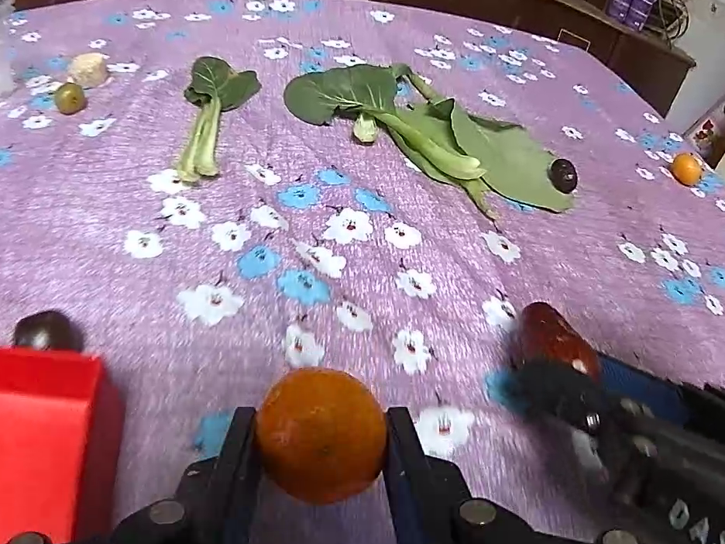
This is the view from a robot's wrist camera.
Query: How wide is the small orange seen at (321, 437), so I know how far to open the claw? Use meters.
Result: 0.030 meters
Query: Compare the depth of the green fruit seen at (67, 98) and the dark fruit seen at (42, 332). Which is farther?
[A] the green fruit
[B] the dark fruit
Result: A
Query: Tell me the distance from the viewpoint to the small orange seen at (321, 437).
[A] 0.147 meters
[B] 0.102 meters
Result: B
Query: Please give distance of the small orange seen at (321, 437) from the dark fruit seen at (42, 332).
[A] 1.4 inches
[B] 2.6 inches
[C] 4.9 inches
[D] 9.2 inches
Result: C
